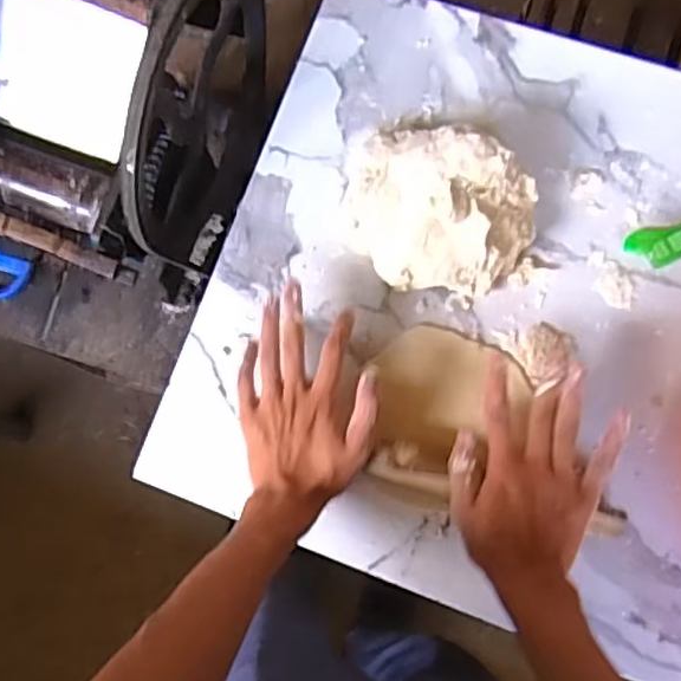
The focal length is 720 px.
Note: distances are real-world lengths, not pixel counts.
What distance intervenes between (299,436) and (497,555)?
17.0 cm

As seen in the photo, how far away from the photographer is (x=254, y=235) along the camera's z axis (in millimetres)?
651

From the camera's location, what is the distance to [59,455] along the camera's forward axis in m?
1.440

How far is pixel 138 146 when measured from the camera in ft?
1.837

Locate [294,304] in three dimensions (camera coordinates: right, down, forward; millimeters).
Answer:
(-36, -26, 561)

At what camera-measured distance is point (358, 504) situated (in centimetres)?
59.1

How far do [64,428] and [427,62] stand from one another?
1087 millimetres

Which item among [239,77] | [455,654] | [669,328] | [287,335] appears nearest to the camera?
[287,335]

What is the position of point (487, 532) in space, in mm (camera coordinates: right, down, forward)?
(108, 142, 519)

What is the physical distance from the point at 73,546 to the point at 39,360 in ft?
1.299

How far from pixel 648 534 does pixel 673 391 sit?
0.396 ft

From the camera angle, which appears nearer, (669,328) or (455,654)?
(669,328)

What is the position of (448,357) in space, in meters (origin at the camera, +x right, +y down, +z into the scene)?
(0.090, 0.016, 0.610)

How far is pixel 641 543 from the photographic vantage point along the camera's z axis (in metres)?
0.579

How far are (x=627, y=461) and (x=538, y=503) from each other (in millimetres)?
117

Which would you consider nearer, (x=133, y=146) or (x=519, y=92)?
(x=133, y=146)

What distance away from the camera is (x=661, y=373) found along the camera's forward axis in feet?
2.014

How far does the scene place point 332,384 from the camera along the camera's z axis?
21.94 inches

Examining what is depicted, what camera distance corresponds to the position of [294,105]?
2.211ft

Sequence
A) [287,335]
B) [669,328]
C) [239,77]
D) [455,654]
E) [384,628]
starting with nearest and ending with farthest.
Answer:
[287,335], [669,328], [239,77], [455,654], [384,628]

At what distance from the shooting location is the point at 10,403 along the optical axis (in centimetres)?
141.5

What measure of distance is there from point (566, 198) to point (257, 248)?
0.270m

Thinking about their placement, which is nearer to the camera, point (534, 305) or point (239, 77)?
point (534, 305)
